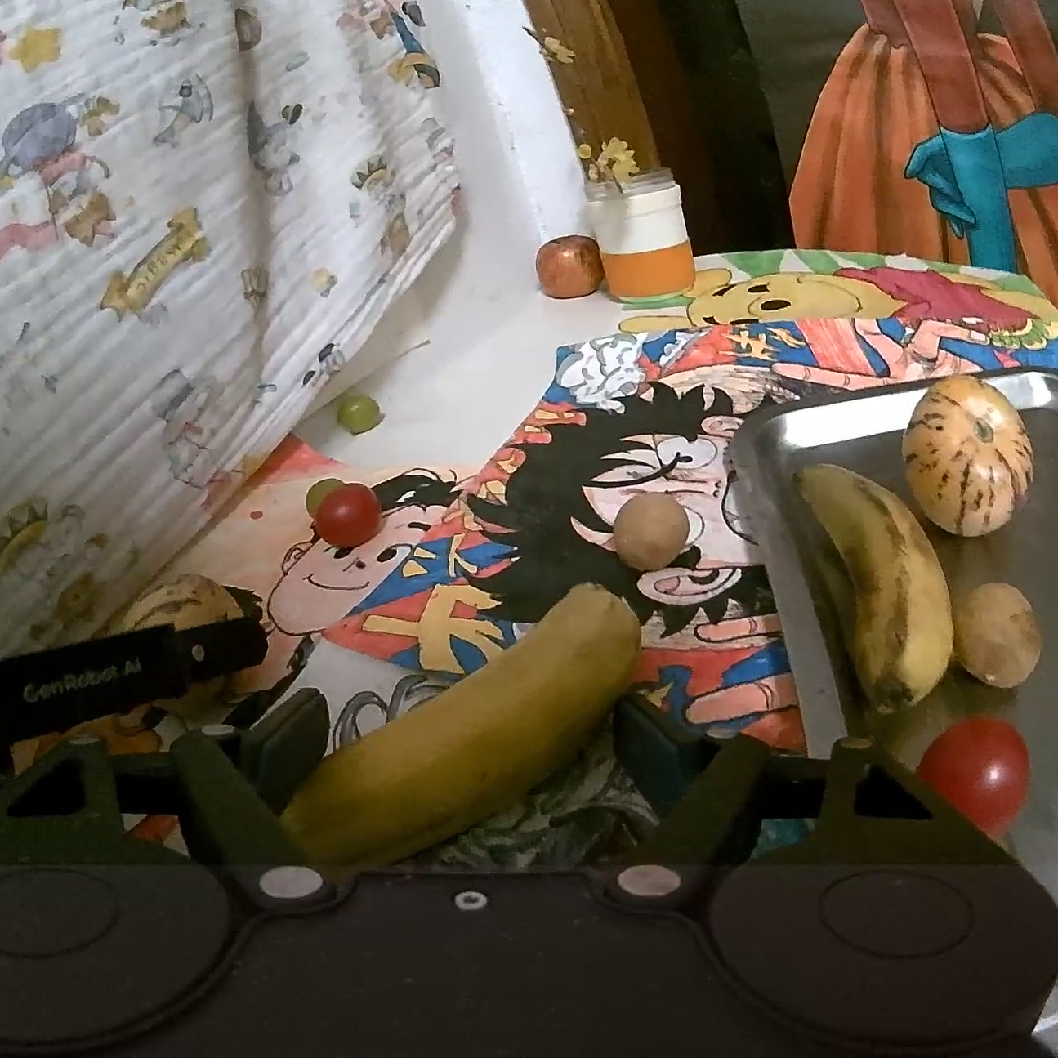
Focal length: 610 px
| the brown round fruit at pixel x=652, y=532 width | 2.6 cm |
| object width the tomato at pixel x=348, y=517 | 3.2 cm |
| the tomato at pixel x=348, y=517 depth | 27.8 cm |
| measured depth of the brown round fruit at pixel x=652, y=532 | 20.0 cm |
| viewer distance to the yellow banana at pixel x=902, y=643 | 12.0 cm |
